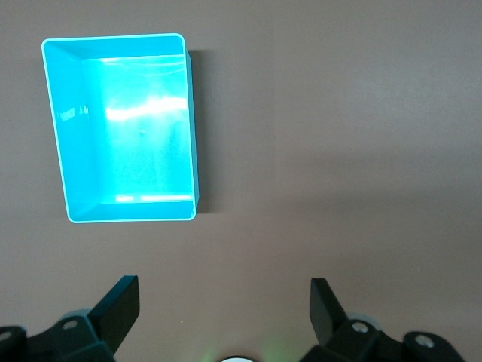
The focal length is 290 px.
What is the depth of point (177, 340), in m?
0.699
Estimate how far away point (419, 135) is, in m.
0.601
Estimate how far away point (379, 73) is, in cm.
57.8
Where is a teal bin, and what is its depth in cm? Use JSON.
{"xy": [121, 90], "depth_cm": 58.9}
